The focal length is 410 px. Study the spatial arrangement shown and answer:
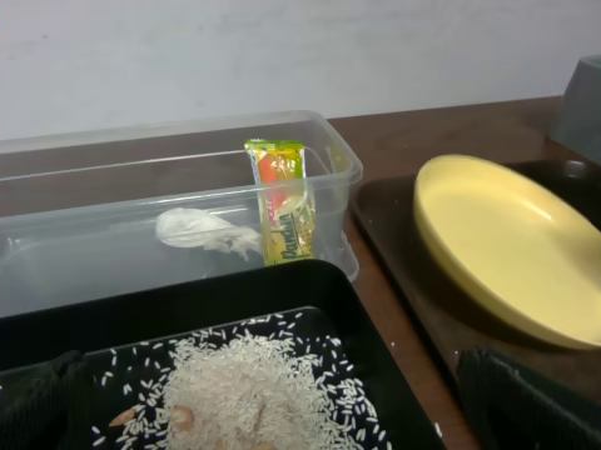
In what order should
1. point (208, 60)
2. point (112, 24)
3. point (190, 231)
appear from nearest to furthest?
point (190, 231), point (112, 24), point (208, 60)

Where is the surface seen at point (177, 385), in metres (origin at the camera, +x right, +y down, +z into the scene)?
(-0.078, 0.101, 0.251)

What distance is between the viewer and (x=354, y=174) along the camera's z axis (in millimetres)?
282

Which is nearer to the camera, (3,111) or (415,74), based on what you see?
(3,111)

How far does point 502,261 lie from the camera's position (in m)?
0.35

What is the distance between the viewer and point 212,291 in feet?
0.91

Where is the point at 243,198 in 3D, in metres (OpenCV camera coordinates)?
(-0.038, -0.018, 0.267)

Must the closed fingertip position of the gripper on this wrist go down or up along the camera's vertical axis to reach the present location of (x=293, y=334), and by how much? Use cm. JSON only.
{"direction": "down", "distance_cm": 4.4}

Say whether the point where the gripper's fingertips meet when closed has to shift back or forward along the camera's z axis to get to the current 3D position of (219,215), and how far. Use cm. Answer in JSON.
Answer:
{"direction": "forward", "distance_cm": 17.9}

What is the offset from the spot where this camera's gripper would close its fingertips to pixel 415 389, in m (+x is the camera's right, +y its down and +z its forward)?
(0.078, 0.069, 0.163)

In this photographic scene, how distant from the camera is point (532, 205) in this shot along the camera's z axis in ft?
1.28

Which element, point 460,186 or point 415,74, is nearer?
point 460,186

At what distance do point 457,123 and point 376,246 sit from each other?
1.131 feet

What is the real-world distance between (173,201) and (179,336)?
0.10 metres

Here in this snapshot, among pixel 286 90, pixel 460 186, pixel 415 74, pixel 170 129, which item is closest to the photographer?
pixel 170 129

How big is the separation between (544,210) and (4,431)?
0.42m

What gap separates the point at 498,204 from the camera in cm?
39.7

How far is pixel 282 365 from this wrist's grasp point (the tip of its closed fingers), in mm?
181

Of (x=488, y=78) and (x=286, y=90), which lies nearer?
(x=286, y=90)

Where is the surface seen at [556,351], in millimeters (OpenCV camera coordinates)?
(170, 85, 281)

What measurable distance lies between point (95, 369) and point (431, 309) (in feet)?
0.79

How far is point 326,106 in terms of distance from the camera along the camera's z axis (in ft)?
1.99

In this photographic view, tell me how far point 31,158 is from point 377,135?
419mm

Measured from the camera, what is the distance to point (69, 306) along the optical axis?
25.2 centimetres

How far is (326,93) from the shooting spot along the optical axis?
595 mm

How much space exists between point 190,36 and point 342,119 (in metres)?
0.24

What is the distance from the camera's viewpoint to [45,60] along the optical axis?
1.568ft
